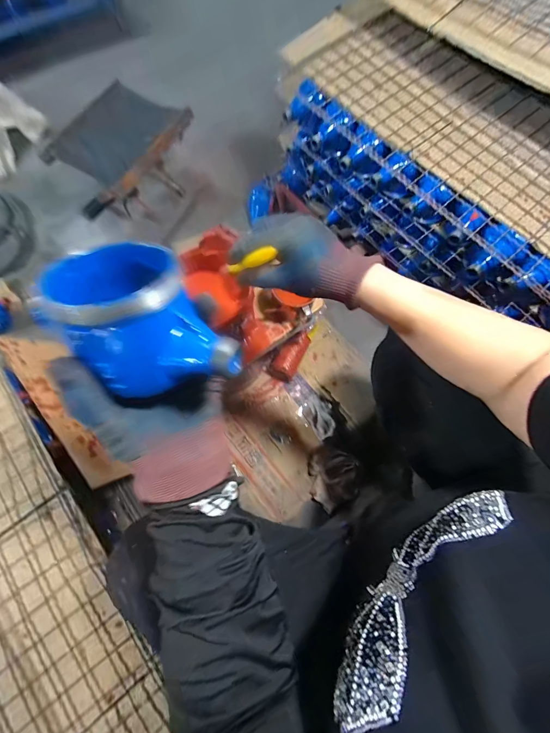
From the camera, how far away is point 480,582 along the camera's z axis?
195 mm

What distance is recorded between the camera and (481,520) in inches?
8.70

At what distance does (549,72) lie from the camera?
528 mm

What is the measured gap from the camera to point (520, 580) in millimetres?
183

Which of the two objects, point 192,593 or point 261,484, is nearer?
point 192,593

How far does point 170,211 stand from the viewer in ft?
3.302

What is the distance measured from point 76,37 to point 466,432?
6.614 ft

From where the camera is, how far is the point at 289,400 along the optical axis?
816 mm

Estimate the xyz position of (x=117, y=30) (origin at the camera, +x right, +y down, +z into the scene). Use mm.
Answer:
(-671, -1431, 1292)

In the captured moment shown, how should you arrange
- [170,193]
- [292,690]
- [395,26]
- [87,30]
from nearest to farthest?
[292,690]
[395,26]
[170,193]
[87,30]

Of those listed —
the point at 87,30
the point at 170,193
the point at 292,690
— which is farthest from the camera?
the point at 87,30

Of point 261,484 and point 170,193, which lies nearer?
point 261,484

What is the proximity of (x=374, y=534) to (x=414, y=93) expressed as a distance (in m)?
0.835

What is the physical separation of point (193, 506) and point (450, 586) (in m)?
0.187

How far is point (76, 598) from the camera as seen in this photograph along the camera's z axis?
17.02 inches

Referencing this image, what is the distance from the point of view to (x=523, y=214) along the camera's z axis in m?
0.541

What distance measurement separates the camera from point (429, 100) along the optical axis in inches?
24.84

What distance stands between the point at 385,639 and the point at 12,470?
1.852 feet

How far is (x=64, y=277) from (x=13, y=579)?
0.510 m

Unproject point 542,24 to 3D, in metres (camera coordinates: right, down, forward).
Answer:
(0.467, -0.597, 0.529)

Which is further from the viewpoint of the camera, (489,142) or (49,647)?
(489,142)

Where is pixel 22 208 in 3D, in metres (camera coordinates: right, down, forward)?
(-0.837, -0.525, 1.007)

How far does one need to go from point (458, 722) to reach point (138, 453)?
0.773ft
